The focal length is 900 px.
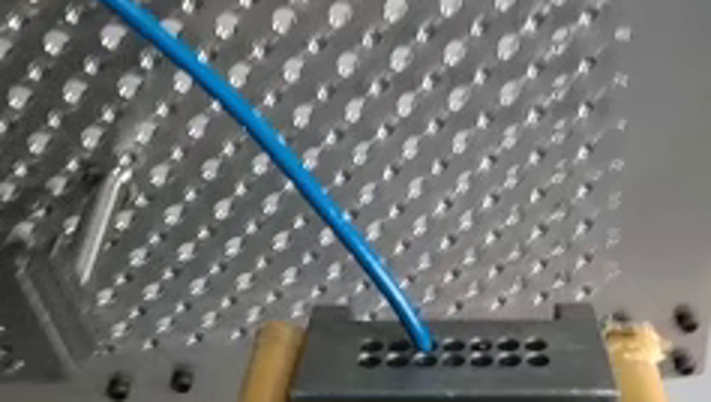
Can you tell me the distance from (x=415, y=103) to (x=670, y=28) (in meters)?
0.100

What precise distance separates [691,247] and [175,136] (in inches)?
8.90

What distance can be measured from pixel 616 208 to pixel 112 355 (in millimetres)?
235

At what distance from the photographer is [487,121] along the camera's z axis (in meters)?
0.356

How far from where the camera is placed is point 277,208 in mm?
384

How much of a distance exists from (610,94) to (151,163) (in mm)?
183

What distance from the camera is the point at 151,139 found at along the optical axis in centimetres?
36.4

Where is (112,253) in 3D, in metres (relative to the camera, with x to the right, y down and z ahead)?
(-0.101, 0.022, 0.390)

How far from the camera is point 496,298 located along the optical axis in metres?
0.417

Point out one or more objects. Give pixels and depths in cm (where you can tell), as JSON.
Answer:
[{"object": "perforated plate", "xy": [436, 37], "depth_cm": 33.7}, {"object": "dark connector block", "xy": [451, 379]}, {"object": "blue cable", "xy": [259, 127]}]

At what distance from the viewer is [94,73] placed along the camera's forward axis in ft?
1.136

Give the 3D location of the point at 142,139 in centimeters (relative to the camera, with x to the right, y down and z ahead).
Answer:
(-8.2, -2.4, 36.4)

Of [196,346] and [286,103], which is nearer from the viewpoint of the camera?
[286,103]

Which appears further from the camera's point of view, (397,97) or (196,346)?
(196,346)

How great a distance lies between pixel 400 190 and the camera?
0.378 metres

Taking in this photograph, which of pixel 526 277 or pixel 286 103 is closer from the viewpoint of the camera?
pixel 286 103

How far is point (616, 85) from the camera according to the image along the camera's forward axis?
343mm

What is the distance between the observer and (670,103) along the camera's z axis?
0.346 meters
